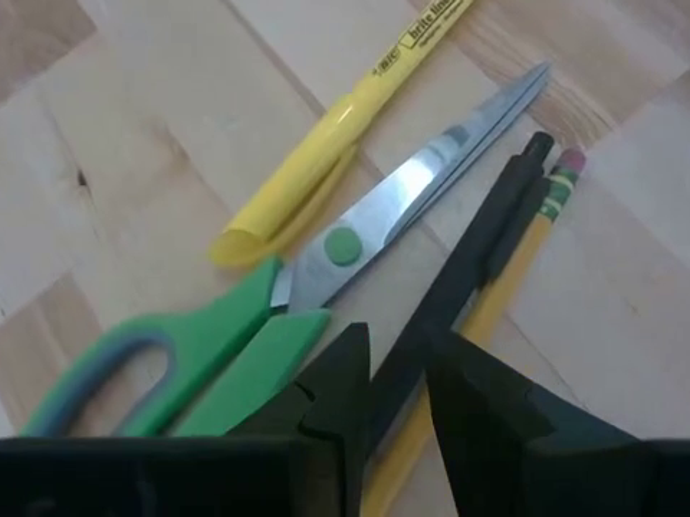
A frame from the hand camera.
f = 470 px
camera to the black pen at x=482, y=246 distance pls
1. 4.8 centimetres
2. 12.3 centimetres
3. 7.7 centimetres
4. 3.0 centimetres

2.

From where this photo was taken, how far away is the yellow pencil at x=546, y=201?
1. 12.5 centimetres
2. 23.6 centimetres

1.

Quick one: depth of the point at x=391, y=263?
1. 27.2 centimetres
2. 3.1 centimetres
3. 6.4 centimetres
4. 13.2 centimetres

4.

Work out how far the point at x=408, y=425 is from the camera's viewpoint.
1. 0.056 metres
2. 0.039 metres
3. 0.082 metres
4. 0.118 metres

4.

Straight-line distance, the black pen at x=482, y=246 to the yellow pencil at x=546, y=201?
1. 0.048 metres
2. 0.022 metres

2.

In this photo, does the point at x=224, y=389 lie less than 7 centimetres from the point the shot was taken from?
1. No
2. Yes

1.

